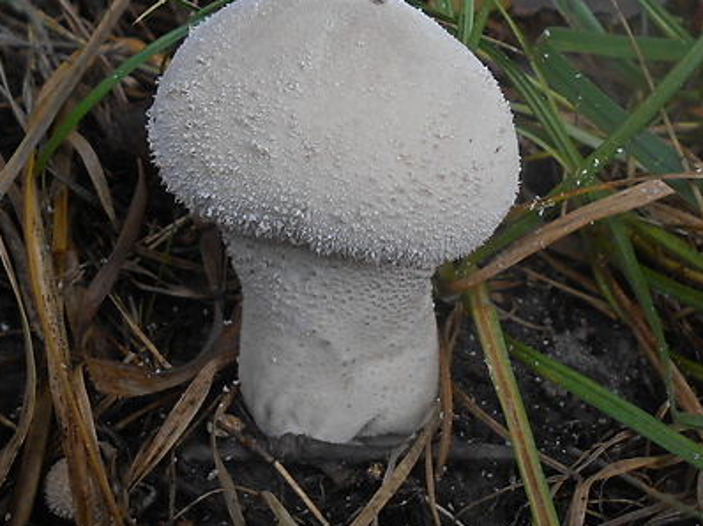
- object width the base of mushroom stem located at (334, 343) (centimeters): 3.6
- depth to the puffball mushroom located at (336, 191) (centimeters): 12.8
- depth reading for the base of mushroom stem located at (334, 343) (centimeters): 15.8
